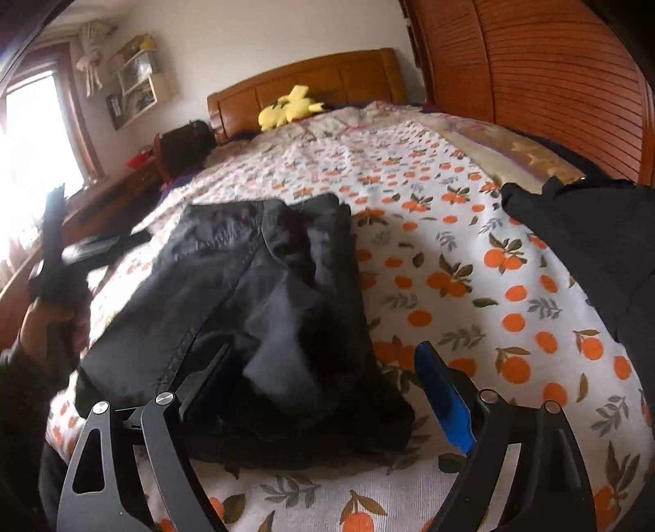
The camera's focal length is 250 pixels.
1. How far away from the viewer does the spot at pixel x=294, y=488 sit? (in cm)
10.5 cm.
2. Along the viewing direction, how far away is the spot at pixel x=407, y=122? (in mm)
749 mm.
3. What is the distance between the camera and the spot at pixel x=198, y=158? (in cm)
141.7 cm.
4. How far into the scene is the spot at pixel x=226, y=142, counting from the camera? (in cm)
153.0 cm.
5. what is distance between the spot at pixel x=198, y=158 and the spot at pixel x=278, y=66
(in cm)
93.6 cm.
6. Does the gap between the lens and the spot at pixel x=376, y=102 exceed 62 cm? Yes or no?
Yes.
